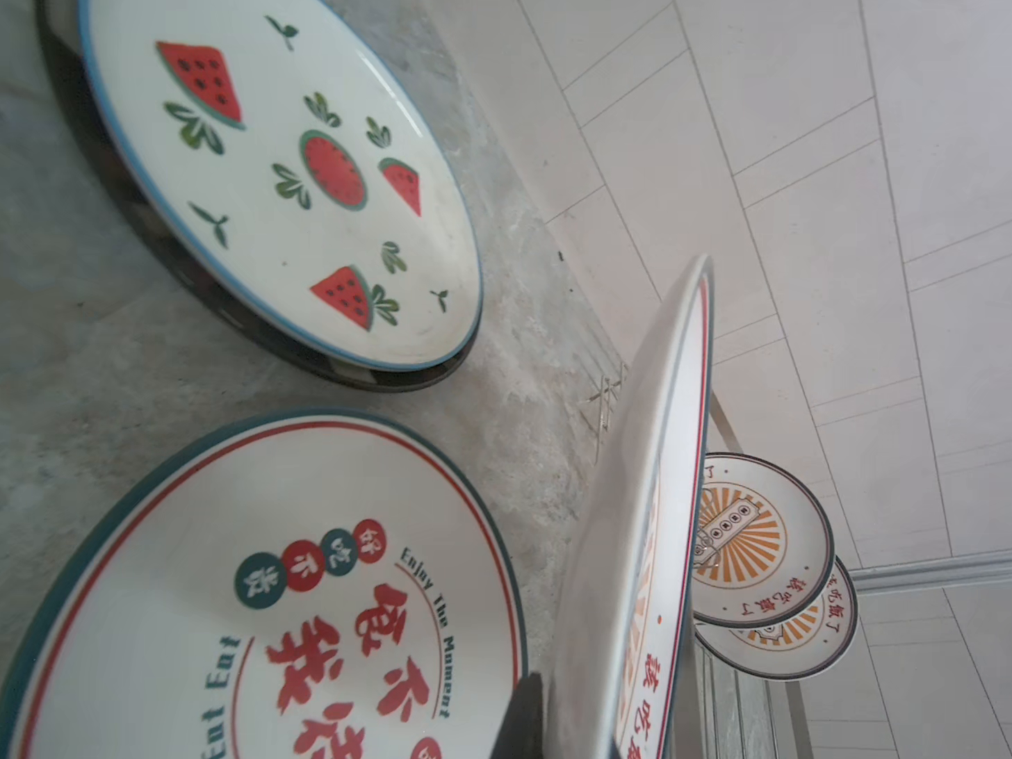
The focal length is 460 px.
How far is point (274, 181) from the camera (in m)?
0.220
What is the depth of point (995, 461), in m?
0.664
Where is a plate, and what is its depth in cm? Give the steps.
Position in the image: (272, 650)
Edge pixels: (35, 616), (521, 616)
Size in the image = 521 - 35 = 486 px
Physical size: about 19.0 cm
Distance from the camera = focal length * physical size / size in the image = 460 * 19.0 / 486 = 18.0 cm
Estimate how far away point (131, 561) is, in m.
0.128
